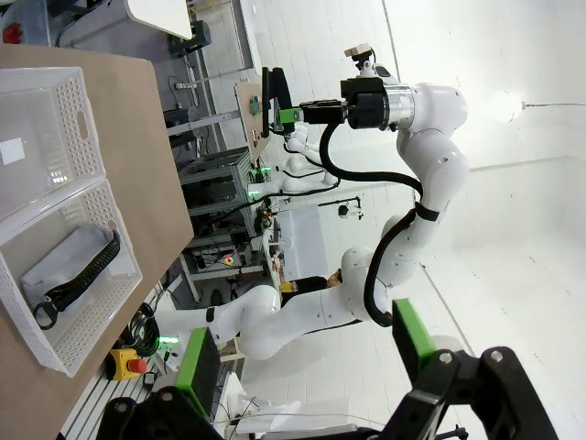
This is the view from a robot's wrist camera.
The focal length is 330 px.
Question: Is pixel (181, 71) more in the foreground than pixel (102, 356)? Write 1 for yes and 0 for no.
Answer: 0

Question: Pixel (184, 225) or pixel (442, 252): which one is nearer the camera? Tell me briefly.
Answer: Pixel (184, 225).

Question: Which object lies further away from the lens, pixel (126, 38) or pixel (422, 49)? Answer in a sentence.
Answer: Pixel (422, 49) is the more distant one.

